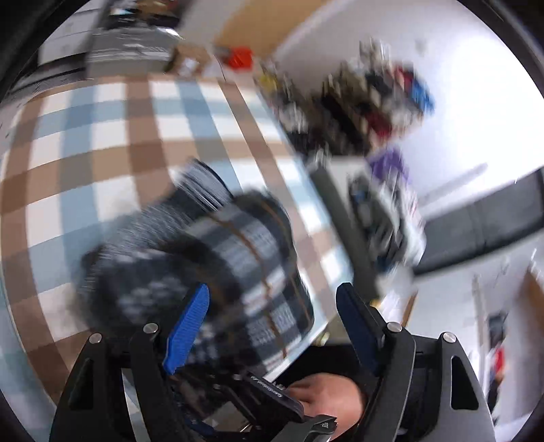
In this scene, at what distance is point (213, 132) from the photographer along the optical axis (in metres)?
0.352

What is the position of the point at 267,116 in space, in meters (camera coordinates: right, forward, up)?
(-0.006, 0.486, 0.302)

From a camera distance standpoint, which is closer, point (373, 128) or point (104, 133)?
point (104, 133)

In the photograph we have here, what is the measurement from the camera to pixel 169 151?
28.3 centimetres

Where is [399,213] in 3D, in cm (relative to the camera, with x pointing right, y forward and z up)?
(31.3, 44.2, 4.8)

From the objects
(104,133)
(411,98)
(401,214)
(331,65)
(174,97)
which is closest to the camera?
(104,133)

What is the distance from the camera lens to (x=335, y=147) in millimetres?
1345

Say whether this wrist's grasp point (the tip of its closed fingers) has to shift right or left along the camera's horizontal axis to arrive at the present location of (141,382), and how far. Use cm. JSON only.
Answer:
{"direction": "left", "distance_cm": 4.0}

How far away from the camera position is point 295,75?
153.8 centimetres

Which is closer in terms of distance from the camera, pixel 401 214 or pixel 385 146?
pixel 401 214

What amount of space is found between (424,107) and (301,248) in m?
1.440

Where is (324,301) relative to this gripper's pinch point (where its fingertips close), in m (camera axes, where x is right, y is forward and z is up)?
(0.105, 0.251, -0.097)

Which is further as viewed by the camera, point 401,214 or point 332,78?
point 332,78

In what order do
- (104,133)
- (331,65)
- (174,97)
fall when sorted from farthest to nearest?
(331,65) > (174,97) > (104,133)

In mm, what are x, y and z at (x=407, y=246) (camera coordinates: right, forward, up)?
(331, 431, -32)

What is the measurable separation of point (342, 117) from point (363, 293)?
4.282 feet

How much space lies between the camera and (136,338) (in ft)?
0.206

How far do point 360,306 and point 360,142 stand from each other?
1513 millimetres

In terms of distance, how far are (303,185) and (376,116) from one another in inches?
45.64

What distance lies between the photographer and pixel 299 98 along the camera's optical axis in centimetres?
146.7

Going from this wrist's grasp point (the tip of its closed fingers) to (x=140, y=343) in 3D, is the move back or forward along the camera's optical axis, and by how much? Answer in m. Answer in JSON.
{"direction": "back", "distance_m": 0.070}

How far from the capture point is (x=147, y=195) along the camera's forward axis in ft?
0.793

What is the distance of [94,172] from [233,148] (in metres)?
0.249

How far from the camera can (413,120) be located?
1.025 m

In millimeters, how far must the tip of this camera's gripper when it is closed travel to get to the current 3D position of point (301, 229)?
282

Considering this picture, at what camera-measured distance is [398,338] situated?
62 mm

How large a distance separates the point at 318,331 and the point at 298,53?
2.152 m
